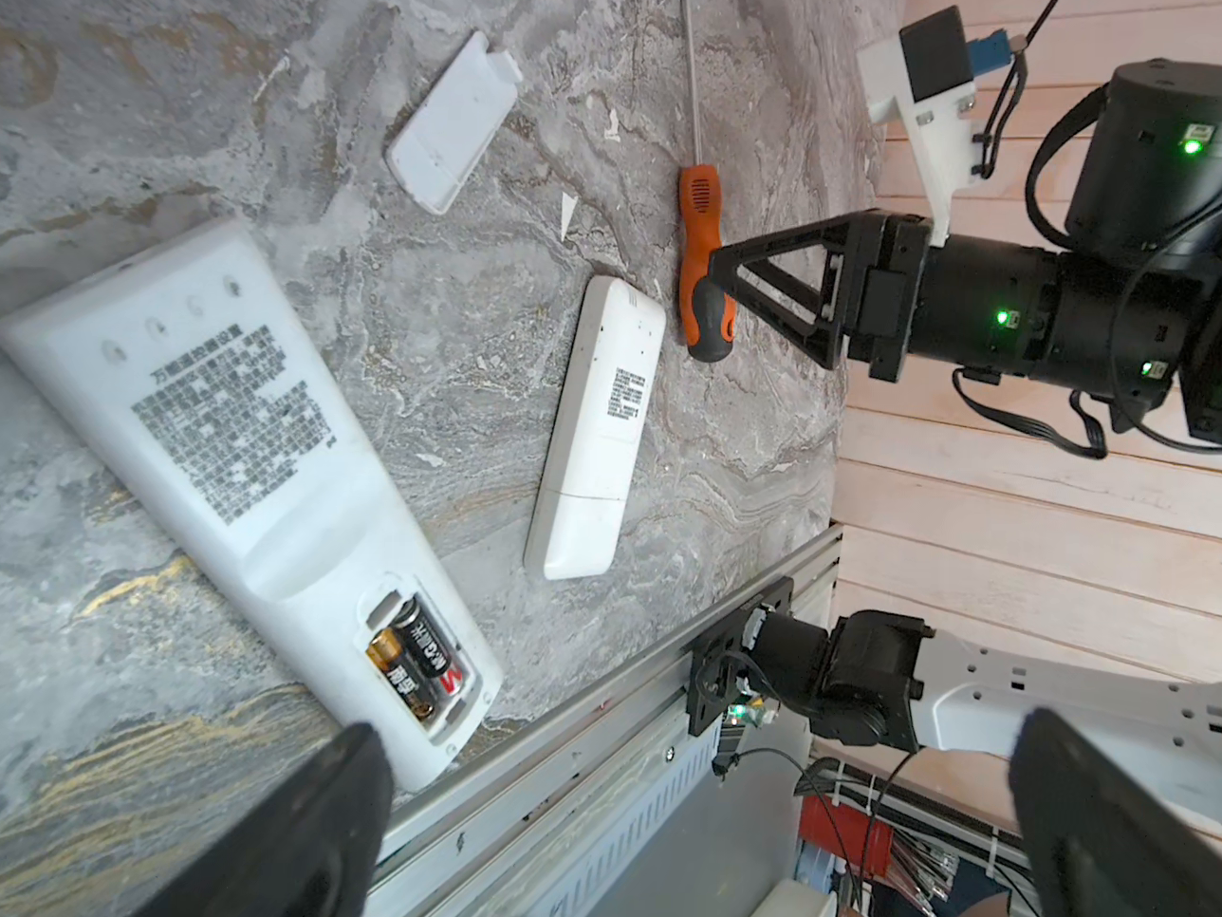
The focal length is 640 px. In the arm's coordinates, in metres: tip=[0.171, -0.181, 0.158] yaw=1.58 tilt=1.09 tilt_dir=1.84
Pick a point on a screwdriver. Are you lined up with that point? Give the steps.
Screwdriver: pixel (707, 308)
Going straight down, the gripper lands at: (209, 549)
Error right in the picture: about 0.243 m
Error up in the picture: about 0.029 m
Picture right, in the arm's axes = (cos(yaw), sin(yaw)) = (cos(1.58), sin(1.58)) = (-0.009, 1.000)
Picture up, in the arm's axes = (-sin(yaw), cos(yaw)) = (-1.000, -0.009)
Move = error right * picture right + error up * picture up = 0.243 * (-0.009, 1.000) + 0.029 * (-1.000, -0.009) = (-0.031, 0.243) m
Goal = tip + move = (0.171, -0.181) + (-0.031, 0.243) = (0.140, 0.062) m
Length of the move = sqrt((-0.031)^2 + 0.243^2) = 0.245 m
Lined up (within 0.02 m)? 0.245 >= 0.02, so no
